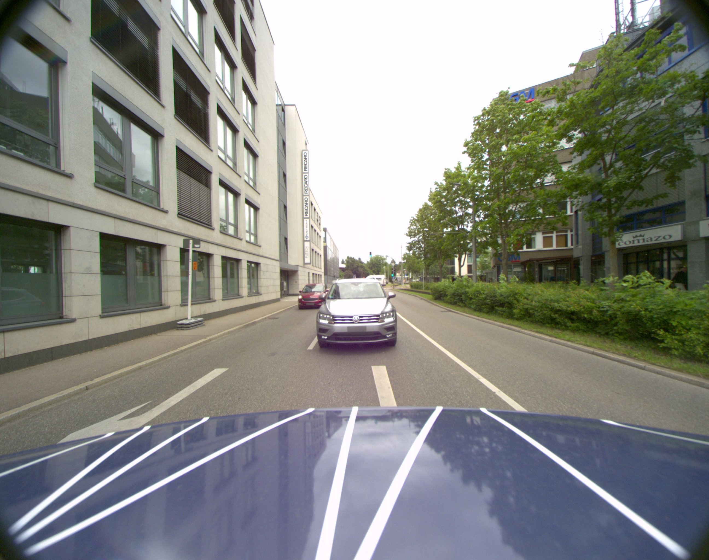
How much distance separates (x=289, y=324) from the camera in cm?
1029

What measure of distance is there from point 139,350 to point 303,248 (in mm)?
23623

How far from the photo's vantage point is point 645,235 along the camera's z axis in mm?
13009

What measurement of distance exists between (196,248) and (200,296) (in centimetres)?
255

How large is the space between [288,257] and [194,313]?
1782cm

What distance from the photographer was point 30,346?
15.3 ft

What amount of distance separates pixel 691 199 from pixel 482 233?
10.6 meters

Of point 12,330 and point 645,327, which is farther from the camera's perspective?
point 645,327

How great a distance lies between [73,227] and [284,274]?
70.5ft

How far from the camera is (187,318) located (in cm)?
838

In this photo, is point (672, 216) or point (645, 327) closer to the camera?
point (645, 327)

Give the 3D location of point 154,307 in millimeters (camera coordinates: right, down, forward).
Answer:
(-6303, 775, 7773)

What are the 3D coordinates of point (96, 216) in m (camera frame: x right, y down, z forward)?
(-6.14, -1.58, 5.89)

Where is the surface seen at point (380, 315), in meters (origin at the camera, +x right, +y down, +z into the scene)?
(0.52, 0.69, 5.28)

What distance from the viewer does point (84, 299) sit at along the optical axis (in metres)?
5.59

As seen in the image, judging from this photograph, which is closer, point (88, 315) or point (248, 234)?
point (88, 315)

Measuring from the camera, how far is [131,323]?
6.75 meters

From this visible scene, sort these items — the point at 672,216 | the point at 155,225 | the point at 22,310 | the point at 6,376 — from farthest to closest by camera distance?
the point at 672,216, the point at 155,225, the point at 22,310, the point at 6,376

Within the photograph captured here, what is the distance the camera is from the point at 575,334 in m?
6.31

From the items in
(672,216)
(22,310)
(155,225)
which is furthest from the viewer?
(672,216)

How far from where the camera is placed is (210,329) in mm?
9023

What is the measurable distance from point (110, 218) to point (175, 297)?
9.87ft

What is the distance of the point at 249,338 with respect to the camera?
7891mm
